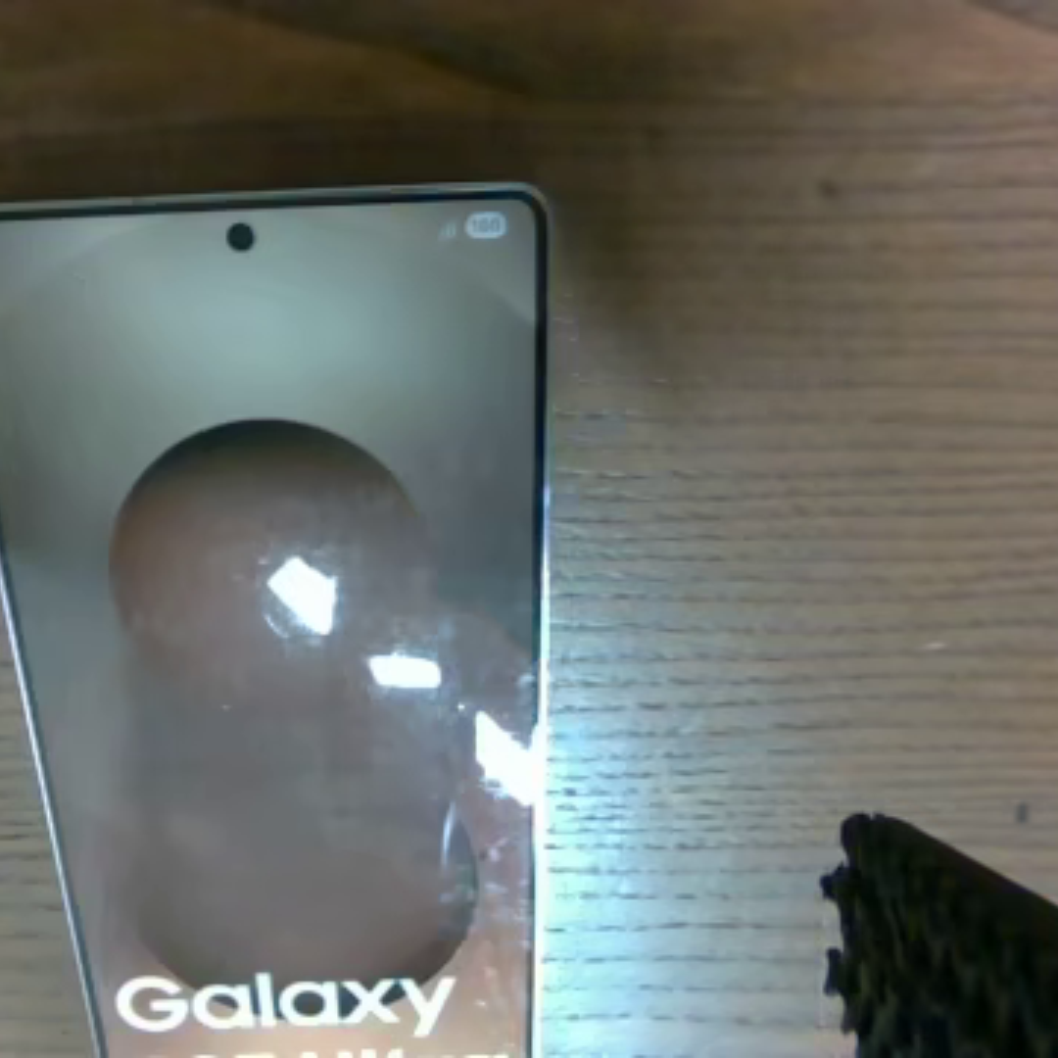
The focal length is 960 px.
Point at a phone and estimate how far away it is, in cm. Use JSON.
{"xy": [251, 362], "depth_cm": 12.4}
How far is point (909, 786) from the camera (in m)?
0.164
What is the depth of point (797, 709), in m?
0.158
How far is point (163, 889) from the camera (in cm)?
15.3
